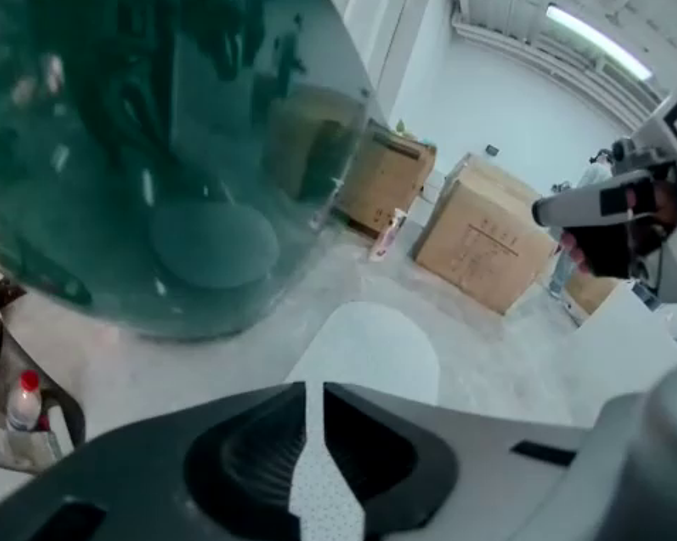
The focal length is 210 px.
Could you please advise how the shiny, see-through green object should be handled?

Please grip it gently but securely, as its smooth surface could be slippery or fragile.

If I'm looking through this camera, how far away is the spot near x=371, y=350?

556 mm.

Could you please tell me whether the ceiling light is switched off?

No, it is lit.

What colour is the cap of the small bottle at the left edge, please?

Red

